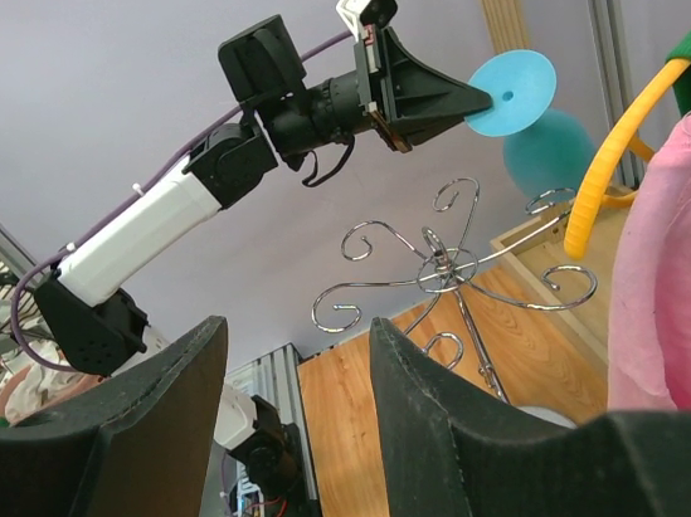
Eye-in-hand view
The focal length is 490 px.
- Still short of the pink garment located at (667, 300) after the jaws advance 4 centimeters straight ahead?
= Yes.
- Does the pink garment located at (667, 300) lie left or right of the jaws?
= right
